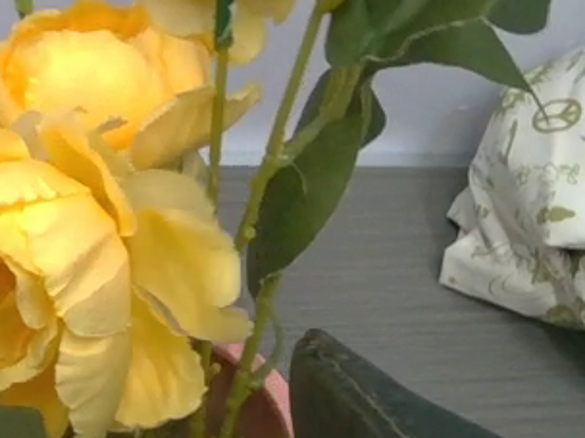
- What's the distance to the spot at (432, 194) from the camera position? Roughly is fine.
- Approximately 69 centimeters.
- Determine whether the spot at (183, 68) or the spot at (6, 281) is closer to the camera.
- The spot at (6, 281).
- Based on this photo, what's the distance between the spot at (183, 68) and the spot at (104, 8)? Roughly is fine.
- Approximately 2 centimeters.
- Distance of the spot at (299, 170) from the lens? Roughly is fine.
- Approximately 19 centimeters.
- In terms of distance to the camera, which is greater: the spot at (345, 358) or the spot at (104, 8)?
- The spot at (104, 8).
